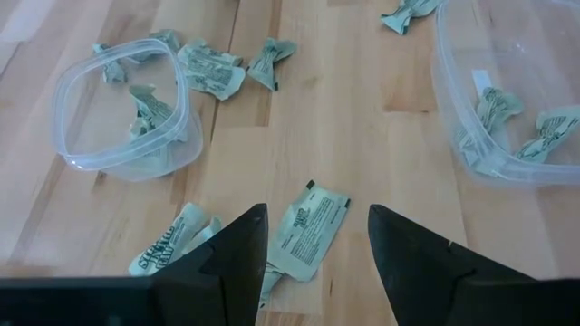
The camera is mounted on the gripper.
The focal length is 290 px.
Which one is closer to the lens, the surface at (x=500, y=167) or the small cup at pixel (x=127, y=109), in this image? surface at (x=500, y=167)
Which is closest to the camera between the surface at (x=426, y=244) and the flat sachet at pixel (x=308, y=231)? surface at (x=426, y=244)
Quick check: how far is the surface at (x=0, y=240) from the small cup at pixel (x=127, y=109), in m? Digits only. 0.130
Between the surface at (x=235, y=29) and the surface at (x=459, y=215), which is at greater depth? surface at (x=235, y=29)
Compute the depth of the surface at (x=285, y=206) in camera coordinates. (in m) Digits only. 0.199
From the camera's point of view, which is nearer: the surface at (x=420, y=276) or the surface at (x=0, y=240)? surface at (x=420, y=276)
